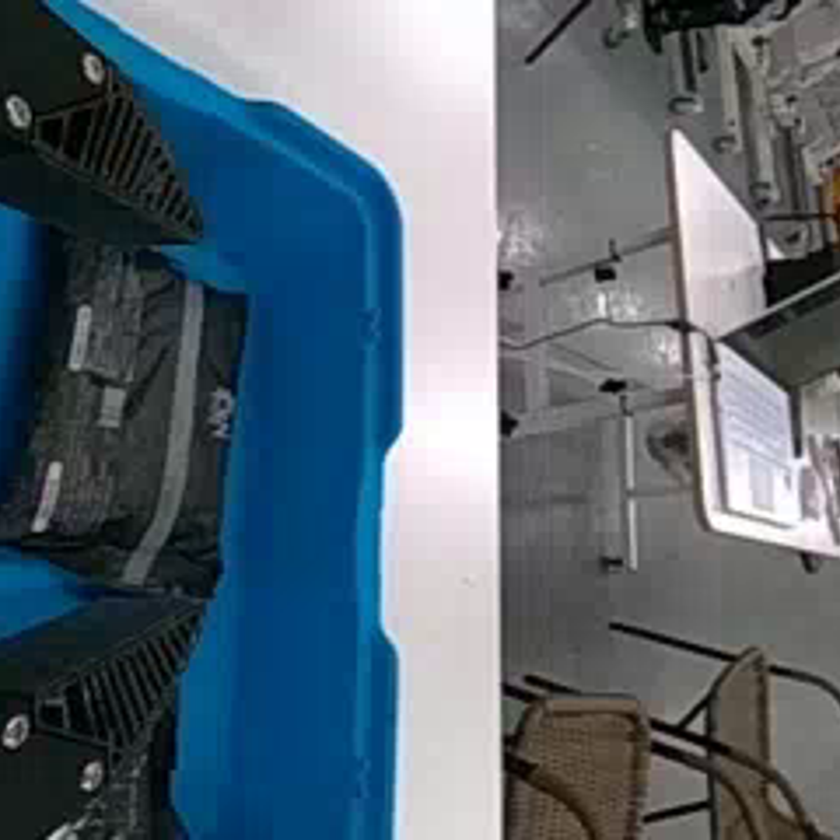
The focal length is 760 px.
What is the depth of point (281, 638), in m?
0.31
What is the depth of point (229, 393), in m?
0.32
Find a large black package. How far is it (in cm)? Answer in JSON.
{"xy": [113, 505], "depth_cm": 27.5}
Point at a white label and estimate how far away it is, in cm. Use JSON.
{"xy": [54, 467], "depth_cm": 25.9}
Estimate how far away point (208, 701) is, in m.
0.31
